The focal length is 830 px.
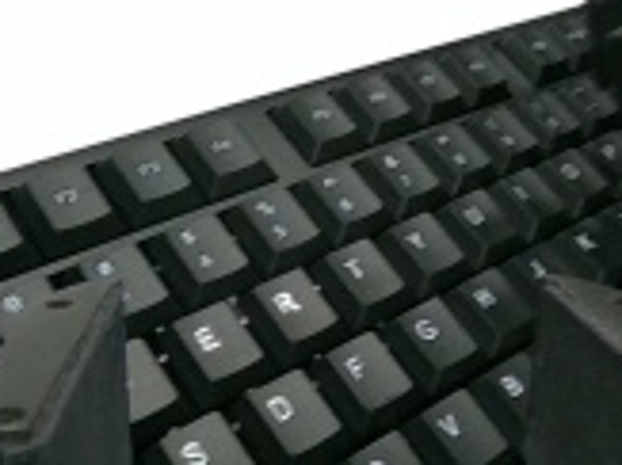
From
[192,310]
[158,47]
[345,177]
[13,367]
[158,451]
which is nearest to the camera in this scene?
[13,367]

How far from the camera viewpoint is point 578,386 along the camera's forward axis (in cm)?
9.4

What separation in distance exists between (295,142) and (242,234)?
3.3 cm

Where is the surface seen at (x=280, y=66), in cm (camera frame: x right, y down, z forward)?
(-0.9, -4.8, 24.6)

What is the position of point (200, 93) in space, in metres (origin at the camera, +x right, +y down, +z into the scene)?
(-0.031, -0.038, 0.228)

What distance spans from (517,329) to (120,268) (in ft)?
0.280

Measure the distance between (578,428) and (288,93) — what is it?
0.131 metres

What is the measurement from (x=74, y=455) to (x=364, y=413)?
0.282ft

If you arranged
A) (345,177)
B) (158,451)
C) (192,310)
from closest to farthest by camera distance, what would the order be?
(158,451), (192,310), (345,177)

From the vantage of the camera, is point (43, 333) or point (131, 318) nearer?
point (43, 333)

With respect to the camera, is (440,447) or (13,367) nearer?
(13,367)

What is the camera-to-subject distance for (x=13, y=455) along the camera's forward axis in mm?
65

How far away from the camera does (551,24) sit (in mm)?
261

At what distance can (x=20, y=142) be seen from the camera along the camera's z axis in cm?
19.8

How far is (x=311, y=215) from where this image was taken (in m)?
0.186

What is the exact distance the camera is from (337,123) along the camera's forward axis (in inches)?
7.88

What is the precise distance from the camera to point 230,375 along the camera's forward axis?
15.0cm

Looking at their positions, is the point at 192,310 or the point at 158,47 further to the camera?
the point at 158,47

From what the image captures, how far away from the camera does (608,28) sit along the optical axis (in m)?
0.187

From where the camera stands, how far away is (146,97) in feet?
0.727

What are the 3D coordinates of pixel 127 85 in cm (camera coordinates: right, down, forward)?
(-4.9, -3.9, 22.2)

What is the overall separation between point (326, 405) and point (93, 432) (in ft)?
0.244

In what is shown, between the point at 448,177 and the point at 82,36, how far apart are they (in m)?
0.108
